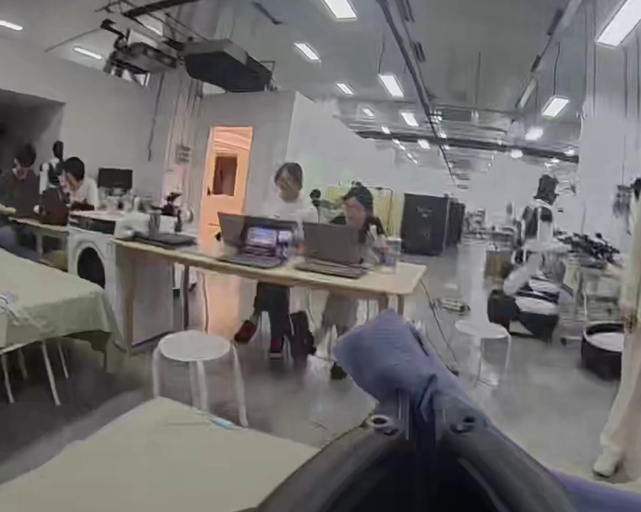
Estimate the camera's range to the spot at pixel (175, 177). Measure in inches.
Approximately 280.2 inches.

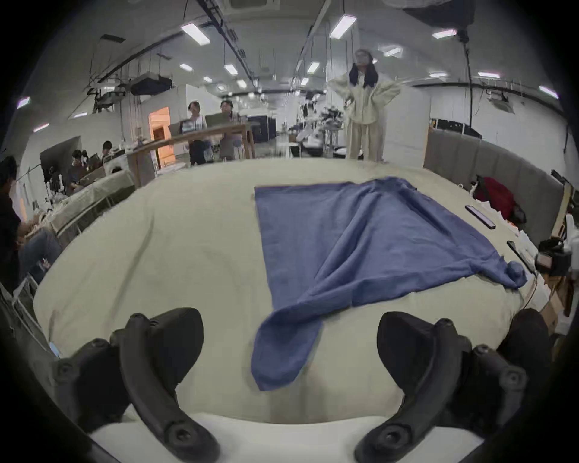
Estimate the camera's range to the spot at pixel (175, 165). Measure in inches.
Approximately 53.8 inches.

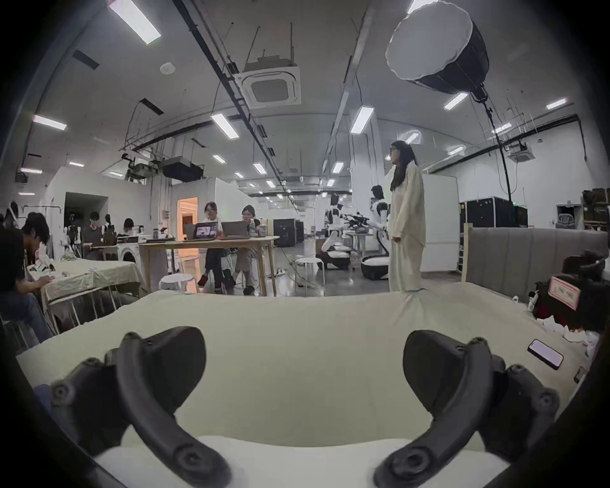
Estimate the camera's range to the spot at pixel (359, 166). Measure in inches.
Approximately 214.3 inches.

